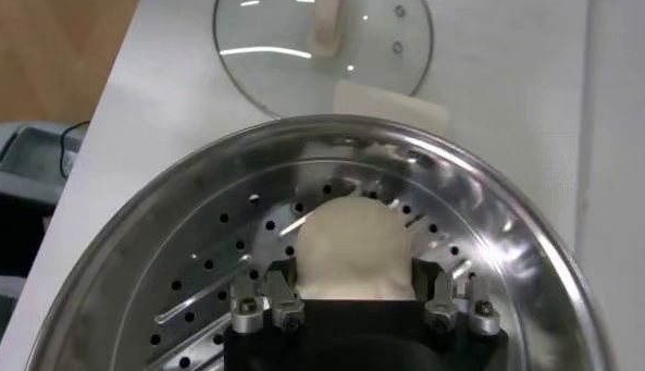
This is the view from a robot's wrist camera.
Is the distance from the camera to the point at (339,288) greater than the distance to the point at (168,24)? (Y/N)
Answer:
N.
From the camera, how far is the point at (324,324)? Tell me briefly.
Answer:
147 mm, roughly.
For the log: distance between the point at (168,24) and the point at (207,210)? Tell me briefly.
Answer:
My estimate is 316 mm.
